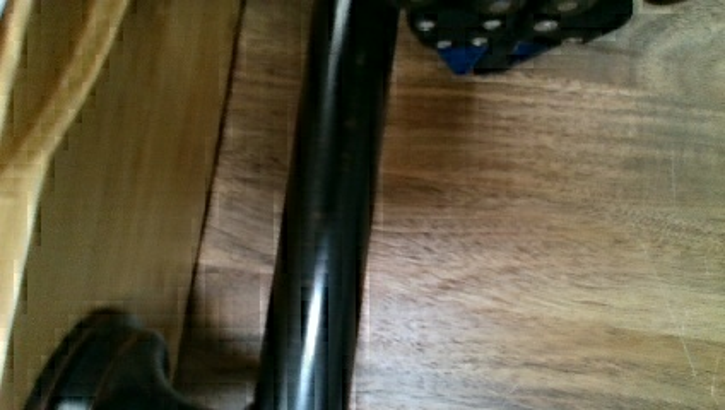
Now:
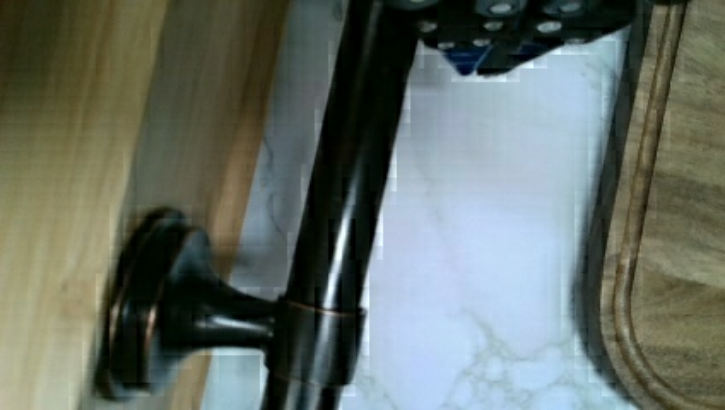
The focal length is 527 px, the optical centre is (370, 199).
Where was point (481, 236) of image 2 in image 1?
out of view
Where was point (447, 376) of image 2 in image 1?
out of view
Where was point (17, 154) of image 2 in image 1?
out of view
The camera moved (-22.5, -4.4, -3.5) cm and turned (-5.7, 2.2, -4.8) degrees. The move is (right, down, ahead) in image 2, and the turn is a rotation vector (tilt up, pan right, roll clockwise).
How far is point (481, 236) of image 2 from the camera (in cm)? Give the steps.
Match in image 1: out of view, so can't triangulate
Depth by eye ≈ 24.4 cm
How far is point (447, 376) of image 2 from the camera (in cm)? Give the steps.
Match in image 1: out of view, so can't triangulate
Depth by eye ≈ 24.0 cm
